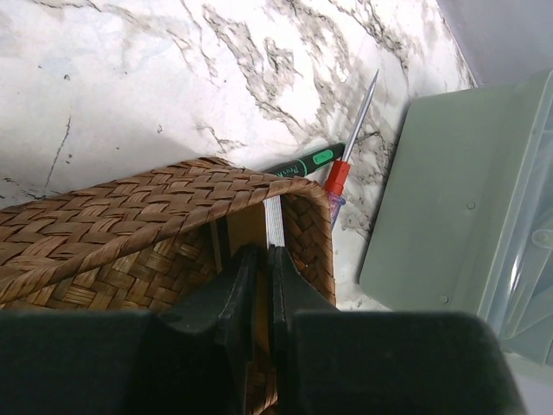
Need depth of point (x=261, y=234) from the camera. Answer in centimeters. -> approximately 14 cm
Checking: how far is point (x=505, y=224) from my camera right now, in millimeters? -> approximately 219 mm
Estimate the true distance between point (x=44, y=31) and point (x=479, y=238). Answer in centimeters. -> approximately 27 cm
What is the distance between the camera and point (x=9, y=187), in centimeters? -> approximately 14 cm
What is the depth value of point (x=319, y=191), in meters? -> approximately 0.14 m
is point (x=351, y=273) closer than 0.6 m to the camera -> yes
